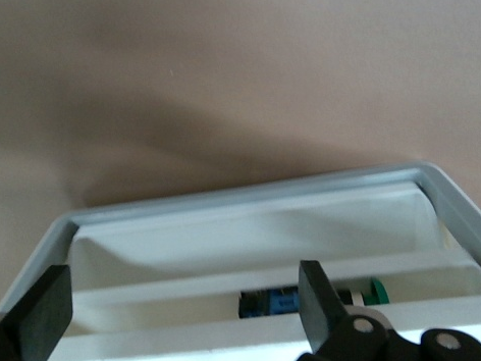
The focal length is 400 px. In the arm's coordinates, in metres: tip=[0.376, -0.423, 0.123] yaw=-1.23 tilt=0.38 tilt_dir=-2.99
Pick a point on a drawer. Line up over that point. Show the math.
Drawer: at (290, 276)
Going straight down, the gripper lands at: (210, 129)
Error right in the image ≈ 0.049 m
Error up in the image ≈ -0.044 m
Image right, in the arm's axes = (cos(yaw), sin(yaw)) = (cos(-1.23), sin(-1.23)) = (0.334, -0.942)
Image up, in the arm's axes = (-sin(yaw), cos(yaw)) = (0.942, 0.334)
Move = error right × image right + error up × image up = 0.049 × (0.334, -0.942) + (-0.044) × (0.942, 0.334) = (-0.025, -0.061) m
Goal = tip + move = (0.376, -0.423) + (-0.025, -0.061) = (0.351, -0.484) m
Distance to move = √((-0.025)² + (-0.061)²) = 0.066 m
Lined up before moving (within 0.02 m)? 0.066 ≥ 0.02, so no
